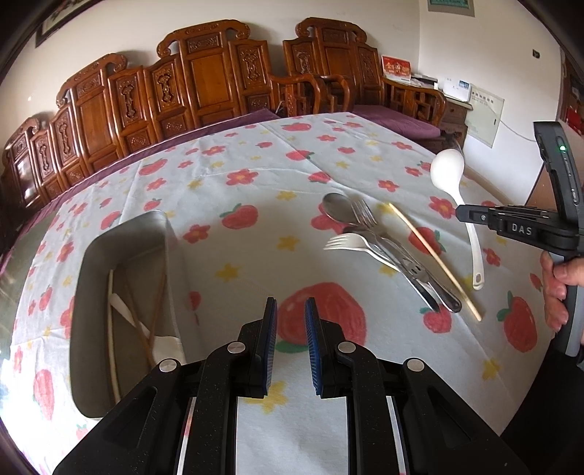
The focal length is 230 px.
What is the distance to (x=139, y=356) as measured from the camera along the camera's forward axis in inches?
6.22

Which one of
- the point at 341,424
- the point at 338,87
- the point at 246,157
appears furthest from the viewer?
the point at 338,87

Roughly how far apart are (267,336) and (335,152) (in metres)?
0.411

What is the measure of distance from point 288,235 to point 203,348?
0.501 ft

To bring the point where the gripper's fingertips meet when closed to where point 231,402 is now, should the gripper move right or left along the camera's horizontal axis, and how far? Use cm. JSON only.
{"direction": "left", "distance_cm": 1.8}

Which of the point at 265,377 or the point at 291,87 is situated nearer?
the point at 265,377

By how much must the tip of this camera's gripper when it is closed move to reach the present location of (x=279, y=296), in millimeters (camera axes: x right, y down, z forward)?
(-11, 10, 74)

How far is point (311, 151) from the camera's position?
1.366 feet

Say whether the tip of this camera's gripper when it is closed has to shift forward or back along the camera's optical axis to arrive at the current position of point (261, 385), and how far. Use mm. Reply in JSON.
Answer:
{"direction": "back", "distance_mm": 66}

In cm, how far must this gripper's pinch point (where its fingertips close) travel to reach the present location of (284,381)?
7.1

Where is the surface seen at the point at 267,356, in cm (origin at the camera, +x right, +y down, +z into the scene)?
(-0.9, 4.0, 7.6)

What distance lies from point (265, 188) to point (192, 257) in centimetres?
15.2

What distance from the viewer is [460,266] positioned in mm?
213

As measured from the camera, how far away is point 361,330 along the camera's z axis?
177 millimetres

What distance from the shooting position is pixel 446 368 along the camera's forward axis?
0.141 m

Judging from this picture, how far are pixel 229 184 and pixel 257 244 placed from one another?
0.151m

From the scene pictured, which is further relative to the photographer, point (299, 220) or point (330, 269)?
point (299, 220)

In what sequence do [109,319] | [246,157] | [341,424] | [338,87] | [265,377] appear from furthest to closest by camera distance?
[338,87]
[246,157]
[109,319]
[341,424]
[265,377]

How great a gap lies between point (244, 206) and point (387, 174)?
0.247 metres

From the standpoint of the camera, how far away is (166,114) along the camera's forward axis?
904 mm

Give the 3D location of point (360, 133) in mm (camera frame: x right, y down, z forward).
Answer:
(176, -295, 502)

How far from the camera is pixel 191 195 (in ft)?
1.087

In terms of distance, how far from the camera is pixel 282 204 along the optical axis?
11.82 inches

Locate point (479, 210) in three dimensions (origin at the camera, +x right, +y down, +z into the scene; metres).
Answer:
(0.193, -0.039, 0.169)

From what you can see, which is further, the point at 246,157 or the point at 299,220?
the point at 246,157

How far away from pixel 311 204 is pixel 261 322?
22.3 centimetres

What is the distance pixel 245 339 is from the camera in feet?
0.284
